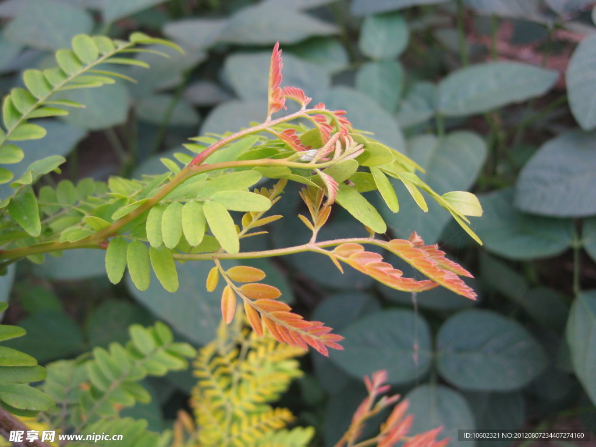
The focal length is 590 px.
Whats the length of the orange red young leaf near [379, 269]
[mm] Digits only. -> 39
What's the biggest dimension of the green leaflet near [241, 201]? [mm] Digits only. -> 23
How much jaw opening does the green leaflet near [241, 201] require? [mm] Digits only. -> 7
